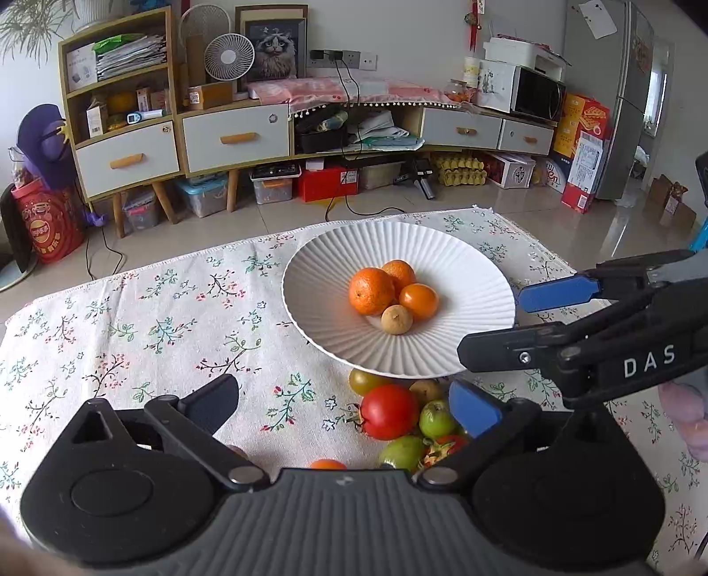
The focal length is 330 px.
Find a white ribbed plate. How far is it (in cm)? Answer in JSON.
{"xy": [475, 293], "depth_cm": 30.3}
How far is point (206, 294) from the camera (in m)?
0.323
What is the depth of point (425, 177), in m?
1.292
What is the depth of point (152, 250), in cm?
97.3
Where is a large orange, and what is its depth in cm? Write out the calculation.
Position in the image: (370, 286)
Edges: (371, 267), (371, 314)
Apparent size = 314 - 267 = 47 px
Actual size ≈ 4.1 cm
Depth = focal length × actual size / apparent size = 330 × 4.1 / 47 = 28.8 cm
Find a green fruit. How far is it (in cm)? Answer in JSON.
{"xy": [404, 453], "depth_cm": 19.0}
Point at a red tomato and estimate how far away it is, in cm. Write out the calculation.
Position in the image: (389, 409)
Edges: (361, 416), (418, 407)
Apparent size = √((418 - 361)² + (416 - 407)²) = 58 px
Actual size ≈ 3.8 cm
Depth = focal length × actual size / apparent size = 330 × 3.8 / 58 = 21.6 cm
